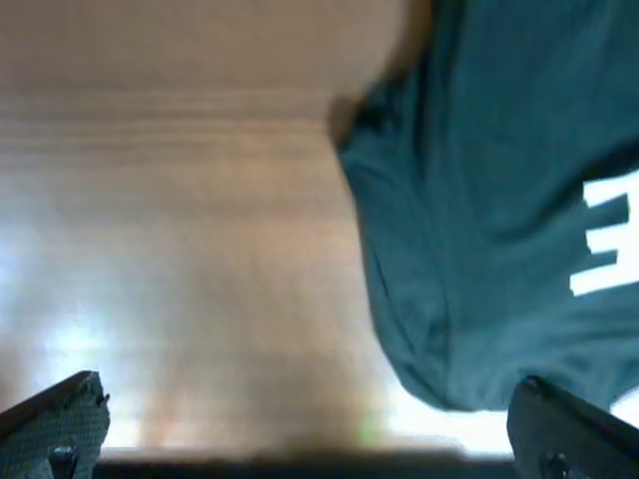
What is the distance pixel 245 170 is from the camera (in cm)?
30.5

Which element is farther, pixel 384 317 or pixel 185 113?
pixel 384 317

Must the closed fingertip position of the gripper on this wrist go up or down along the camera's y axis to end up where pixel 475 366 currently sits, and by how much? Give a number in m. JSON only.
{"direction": "down", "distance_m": 0.065}

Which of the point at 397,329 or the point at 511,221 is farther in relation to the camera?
the point at 397,329

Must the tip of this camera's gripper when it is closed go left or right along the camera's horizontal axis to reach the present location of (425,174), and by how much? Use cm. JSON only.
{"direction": "right", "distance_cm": 6.9}

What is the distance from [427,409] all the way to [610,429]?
348 millimetres

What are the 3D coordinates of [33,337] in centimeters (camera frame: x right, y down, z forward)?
(-25.2, 8.6, 37.2)

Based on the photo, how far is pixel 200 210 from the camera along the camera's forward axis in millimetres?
318

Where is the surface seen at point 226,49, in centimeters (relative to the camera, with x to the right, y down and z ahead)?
(-5.9, -12.1, 27.3)

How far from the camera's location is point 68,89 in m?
0.29

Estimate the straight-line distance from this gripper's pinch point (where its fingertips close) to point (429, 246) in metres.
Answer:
0.22

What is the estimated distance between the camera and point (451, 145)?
0.26 metres

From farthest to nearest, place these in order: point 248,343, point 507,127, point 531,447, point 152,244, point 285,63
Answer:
point 248,343 > point 152,244 > point 285,63 > point 507,127 > point 531,447

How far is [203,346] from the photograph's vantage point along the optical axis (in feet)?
1.21

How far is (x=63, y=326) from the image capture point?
0.37 metres

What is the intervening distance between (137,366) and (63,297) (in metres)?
0.09

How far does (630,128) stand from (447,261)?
0.428ft

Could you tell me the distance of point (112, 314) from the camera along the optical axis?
359 millimetres

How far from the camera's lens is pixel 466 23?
0.23m

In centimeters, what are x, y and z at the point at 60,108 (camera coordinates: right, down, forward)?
(-17.9, -9.1, 29.1)

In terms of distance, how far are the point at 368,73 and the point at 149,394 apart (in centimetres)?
33.3

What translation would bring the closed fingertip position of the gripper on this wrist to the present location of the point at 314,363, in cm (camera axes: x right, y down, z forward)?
(-0.1, 7.3, 27.8)

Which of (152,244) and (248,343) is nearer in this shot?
(152,244)

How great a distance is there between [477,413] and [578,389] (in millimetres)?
85

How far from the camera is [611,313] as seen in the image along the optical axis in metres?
0.32

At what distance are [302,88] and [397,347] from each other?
20.7 cm

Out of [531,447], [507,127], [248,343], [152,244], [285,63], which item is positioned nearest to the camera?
[531,447]
